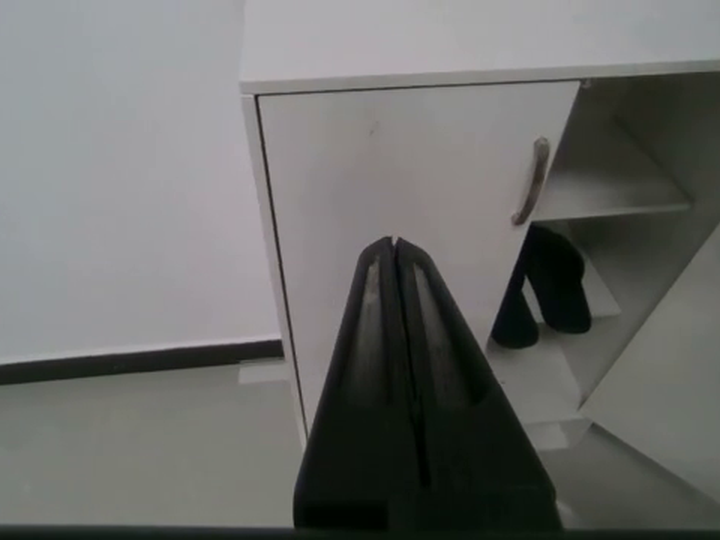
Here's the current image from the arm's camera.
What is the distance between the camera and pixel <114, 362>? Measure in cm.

Pixel <114, 362> sits about 99.7 cm away.

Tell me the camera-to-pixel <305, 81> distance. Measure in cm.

Estimated at 33.4 cm.

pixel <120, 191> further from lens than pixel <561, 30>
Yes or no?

yes

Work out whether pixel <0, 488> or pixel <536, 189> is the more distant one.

Farther: pixel <0, 488>

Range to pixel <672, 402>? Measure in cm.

Depth: 70.9 cm.

